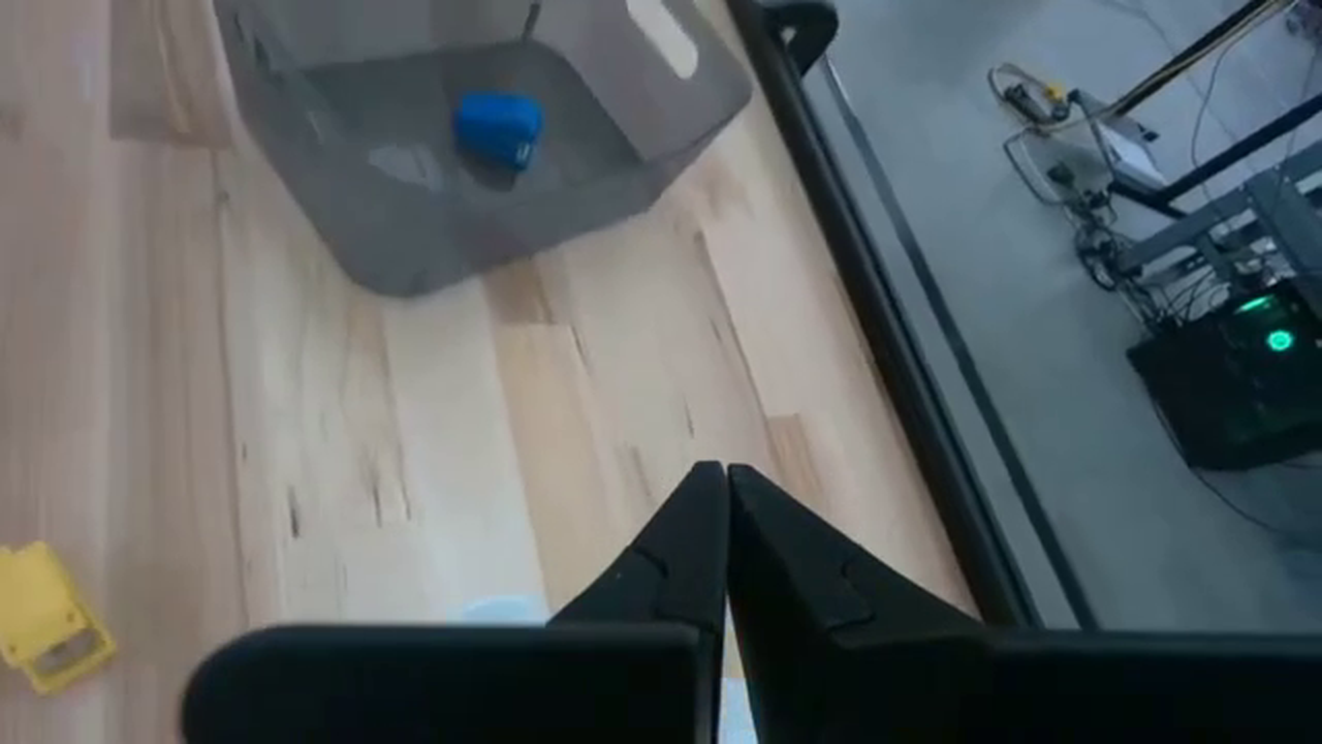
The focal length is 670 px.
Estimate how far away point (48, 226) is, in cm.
23.1
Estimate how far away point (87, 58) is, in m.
0.262
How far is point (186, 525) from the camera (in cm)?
21.2
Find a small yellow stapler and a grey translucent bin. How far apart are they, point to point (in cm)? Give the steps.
Small yellow stapler: pixel (56, 643), depth ≈ 16.9 cm
Grey translucent bin: pixel (356, 71), depth ≈ 31.7 cm
Offset across the image ≈ 21.2 cm
Depth offset = 31.7 - 16.9 = 14.8 cm
Straight-line distance = sqrt(offset across the image^2 + depth offset^2) = sqrt(21.2^2 + 14.8^2) = 25.9 cm
